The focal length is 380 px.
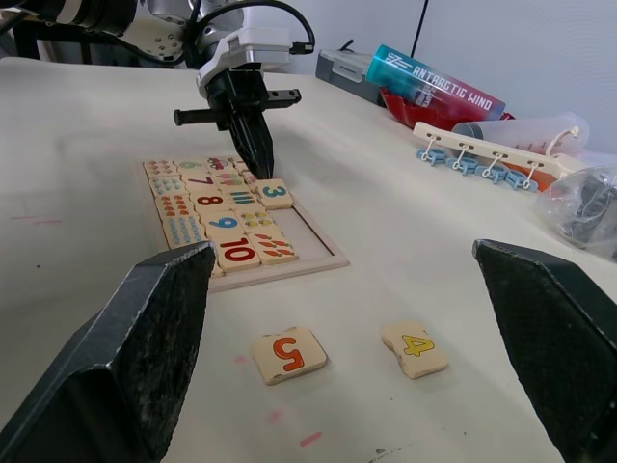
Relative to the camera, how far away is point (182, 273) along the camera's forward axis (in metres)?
0.08

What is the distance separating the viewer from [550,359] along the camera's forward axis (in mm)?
71

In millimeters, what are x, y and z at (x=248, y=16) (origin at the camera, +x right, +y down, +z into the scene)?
(-58, -205, 359)

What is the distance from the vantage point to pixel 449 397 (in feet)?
0.64

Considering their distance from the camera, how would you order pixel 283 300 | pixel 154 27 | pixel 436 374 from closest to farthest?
1. pixel 436 374
2. pixel 283 300
3. pixel 154 27

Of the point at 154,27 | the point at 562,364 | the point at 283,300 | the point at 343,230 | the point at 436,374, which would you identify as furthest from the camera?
the point at 154,27

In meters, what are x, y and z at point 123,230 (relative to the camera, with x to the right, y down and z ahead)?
(-0.135, 0.001, 0.274)

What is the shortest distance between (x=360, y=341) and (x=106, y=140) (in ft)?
1.15

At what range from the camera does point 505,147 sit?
466 millimetres

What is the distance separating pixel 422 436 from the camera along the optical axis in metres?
0.17

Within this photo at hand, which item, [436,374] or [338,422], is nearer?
[338,422]

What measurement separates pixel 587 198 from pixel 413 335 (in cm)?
24.5

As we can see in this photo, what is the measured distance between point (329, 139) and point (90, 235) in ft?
1.10

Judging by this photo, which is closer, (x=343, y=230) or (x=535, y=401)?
(x=535, y=401)

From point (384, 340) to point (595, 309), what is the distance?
16.5 centimetres

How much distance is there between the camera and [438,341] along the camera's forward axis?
227mm

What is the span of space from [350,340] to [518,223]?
26.3 cm

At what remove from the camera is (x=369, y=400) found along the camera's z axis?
186 millimetres

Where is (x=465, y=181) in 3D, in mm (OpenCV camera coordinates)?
(192, -57, 454)

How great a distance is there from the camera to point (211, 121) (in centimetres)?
37.8

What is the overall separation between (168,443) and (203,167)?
327 millimetres

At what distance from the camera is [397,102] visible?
63.1 cm

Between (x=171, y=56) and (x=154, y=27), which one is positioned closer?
(x=154, y=27)
